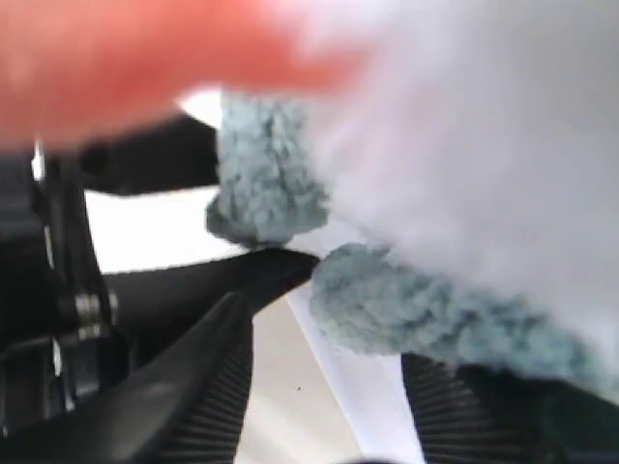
Operator: Please compare point (360, 423) and point (103, 268) and say which is nearer to the camera.
Robot: point (360, 423)
Operator: what's the real distance point (103, 268) to point (202, 426)
Robot: ~16.7 centimetres
Operator: Hey, which is nearer the camera, point (202, 426) or point (205, 320)?
Robot: point (202, 426)
Operator: Looking at this photo, what's the depth of point (161, 200)?
Robot: ~21.7 centimetres
Operator: ok so point (136, 206) and point (457, 403), which one is further away from the camera in this shot
Robot: point (136, 206)
Operator: What's the distance between point (360, 423) and point (161, 200)?
Robot: ~12.7 centimetres
Operator: how far between point (457, 403) and point (136, 206)
Robot: ~17.9 centimetres
